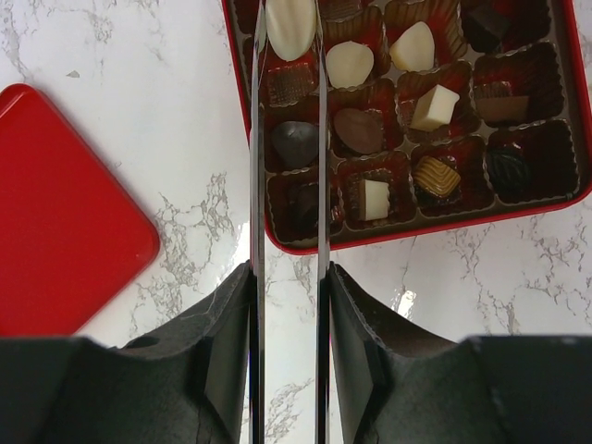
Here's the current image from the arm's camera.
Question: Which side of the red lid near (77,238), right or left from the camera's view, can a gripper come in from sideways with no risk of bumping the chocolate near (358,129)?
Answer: left

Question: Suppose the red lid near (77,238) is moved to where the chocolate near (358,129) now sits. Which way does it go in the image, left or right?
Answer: right

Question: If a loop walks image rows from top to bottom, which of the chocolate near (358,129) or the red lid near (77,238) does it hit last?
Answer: the red lid

